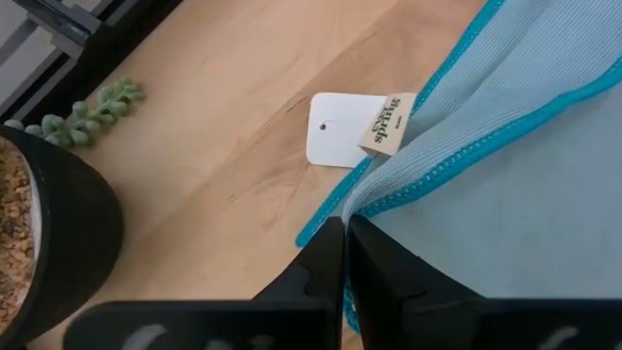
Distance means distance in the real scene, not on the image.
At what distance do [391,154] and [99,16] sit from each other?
180 mm

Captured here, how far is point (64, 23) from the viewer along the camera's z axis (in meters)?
0.18

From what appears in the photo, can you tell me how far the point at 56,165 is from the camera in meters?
0.15

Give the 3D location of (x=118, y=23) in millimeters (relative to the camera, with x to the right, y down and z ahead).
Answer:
(-107, -84, 189)

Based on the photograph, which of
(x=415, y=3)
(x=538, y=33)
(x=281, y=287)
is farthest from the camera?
(x=415, y=3)

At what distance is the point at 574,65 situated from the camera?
0.447 feet

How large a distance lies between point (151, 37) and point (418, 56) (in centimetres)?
15.3

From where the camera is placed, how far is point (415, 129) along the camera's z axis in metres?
0.15

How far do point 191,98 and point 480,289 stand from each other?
0.17 metres

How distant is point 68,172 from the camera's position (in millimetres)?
152

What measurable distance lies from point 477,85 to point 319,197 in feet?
0.28

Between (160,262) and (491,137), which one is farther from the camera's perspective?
(160,262)

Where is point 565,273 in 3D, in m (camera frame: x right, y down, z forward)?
(0.099, 0.039, 0.133)

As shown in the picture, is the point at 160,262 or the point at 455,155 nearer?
the point at 455,155

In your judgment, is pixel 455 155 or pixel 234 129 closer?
pixel 455 155

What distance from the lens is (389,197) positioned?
0.12 m

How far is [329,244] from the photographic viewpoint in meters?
0.08

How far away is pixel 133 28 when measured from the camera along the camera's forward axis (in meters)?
0.20

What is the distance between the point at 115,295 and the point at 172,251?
42 millimetres

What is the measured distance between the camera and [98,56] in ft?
0.63

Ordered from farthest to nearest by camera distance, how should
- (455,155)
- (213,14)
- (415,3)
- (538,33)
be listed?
1. (213,14)
2. (415,3)
3. (538,33)
4. (455,155)

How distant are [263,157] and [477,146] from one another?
0.10m

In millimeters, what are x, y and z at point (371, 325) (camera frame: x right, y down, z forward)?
(14, 34, 78)
